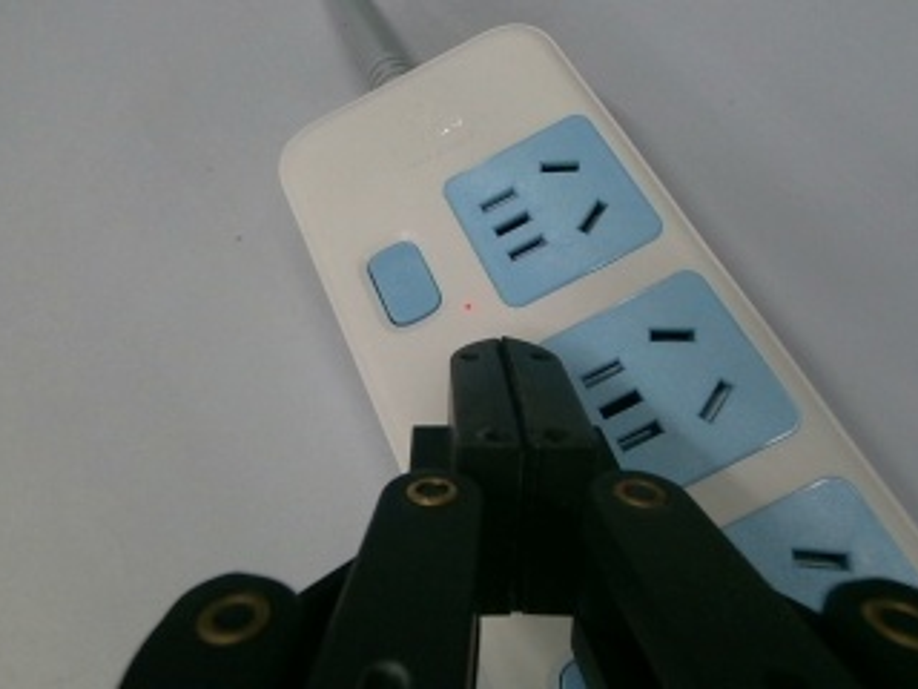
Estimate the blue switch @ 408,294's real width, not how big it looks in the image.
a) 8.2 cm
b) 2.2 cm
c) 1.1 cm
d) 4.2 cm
c
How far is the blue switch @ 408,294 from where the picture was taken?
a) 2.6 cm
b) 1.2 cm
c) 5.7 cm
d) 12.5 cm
d
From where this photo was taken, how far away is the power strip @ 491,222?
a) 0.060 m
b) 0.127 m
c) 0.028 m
b
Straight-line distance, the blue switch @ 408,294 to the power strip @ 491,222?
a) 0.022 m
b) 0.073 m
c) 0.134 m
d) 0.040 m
a
